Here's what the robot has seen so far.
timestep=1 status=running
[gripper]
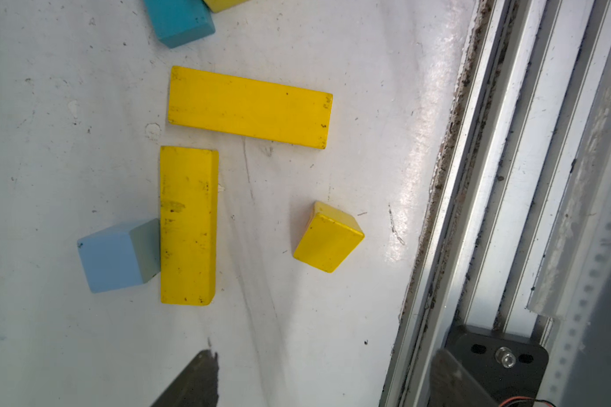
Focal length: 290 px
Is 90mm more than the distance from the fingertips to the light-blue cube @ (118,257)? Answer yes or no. no
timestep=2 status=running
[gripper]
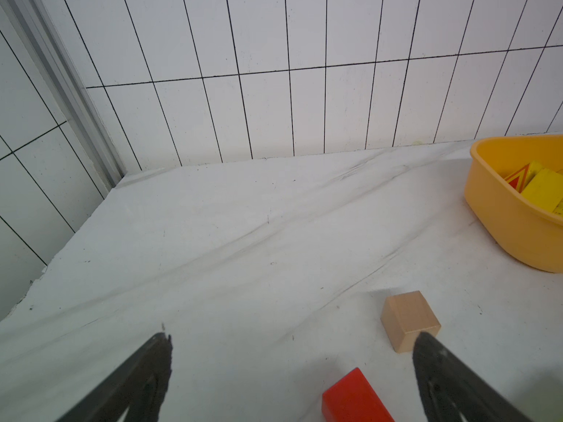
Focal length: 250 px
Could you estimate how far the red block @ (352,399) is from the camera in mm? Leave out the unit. 146
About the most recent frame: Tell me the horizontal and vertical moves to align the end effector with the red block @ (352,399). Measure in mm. 40 right, 75 down
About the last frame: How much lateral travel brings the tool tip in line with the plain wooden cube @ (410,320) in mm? 92 right
